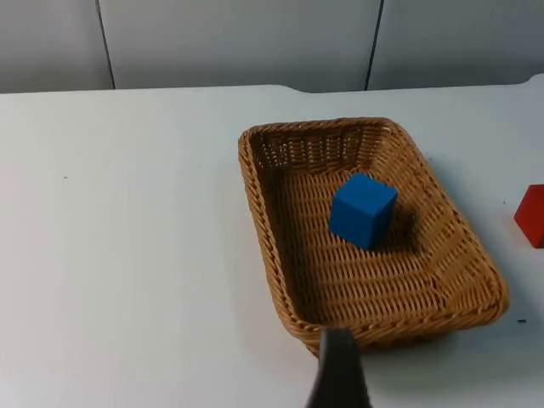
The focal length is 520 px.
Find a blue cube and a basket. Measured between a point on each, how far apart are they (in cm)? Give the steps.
Blue cube: at (363, 210), depth ≈ 51.0 cm
Basket: at (256, 195), depth ≈ 52.1 cm
Offset across the image ≈ 10.6 cm
Depth offset = 52.1 - 51.0 = 1.1 cm
Straight-line distance = sqrt(offset across the image^2 + depth offset^2) = sqrt(10.6^2 + 1.1^2) = 10.7 cm
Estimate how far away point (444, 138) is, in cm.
71.8
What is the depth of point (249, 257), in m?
0.546
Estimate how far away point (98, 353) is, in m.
0.462
